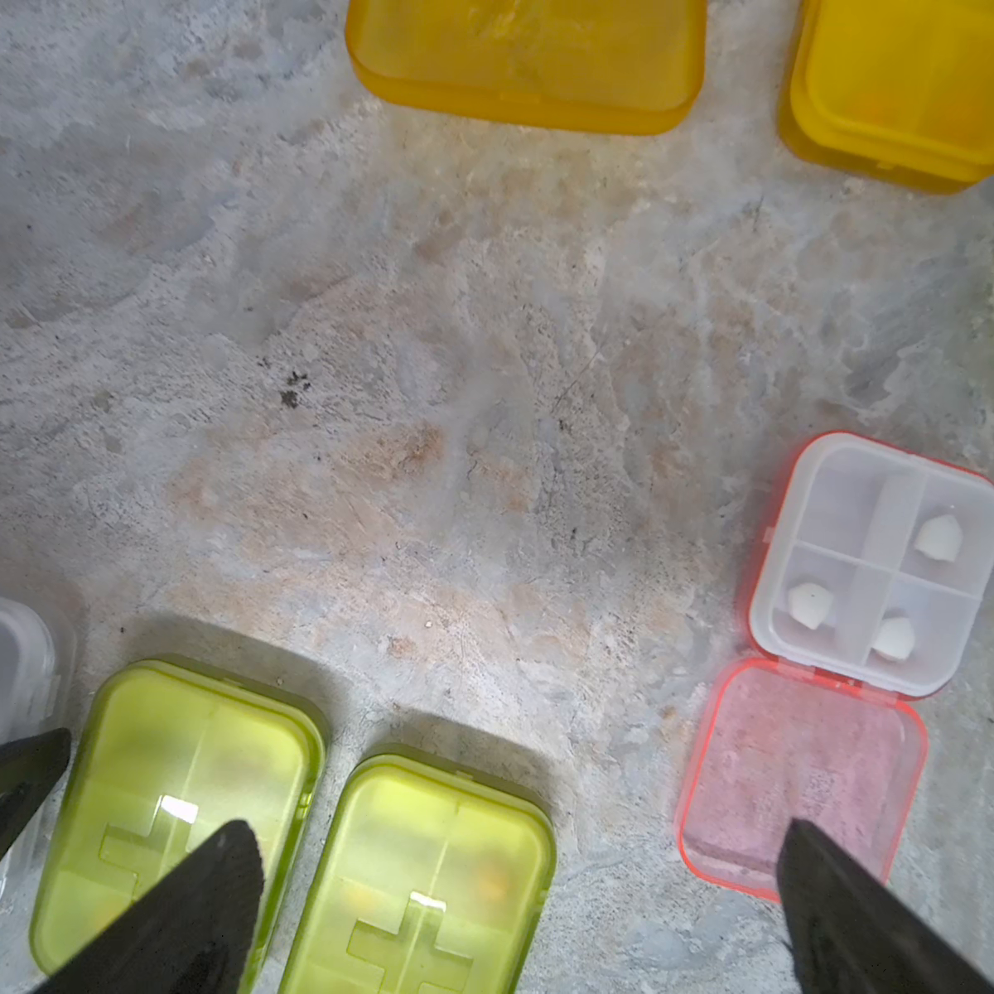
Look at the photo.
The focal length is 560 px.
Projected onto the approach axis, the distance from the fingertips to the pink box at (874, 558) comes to 94 mm.
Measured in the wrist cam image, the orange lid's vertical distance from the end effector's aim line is 128 mm up.
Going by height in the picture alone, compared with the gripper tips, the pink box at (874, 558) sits higher.
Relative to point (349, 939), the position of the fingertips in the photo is higher.
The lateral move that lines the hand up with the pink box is 116 mm right.
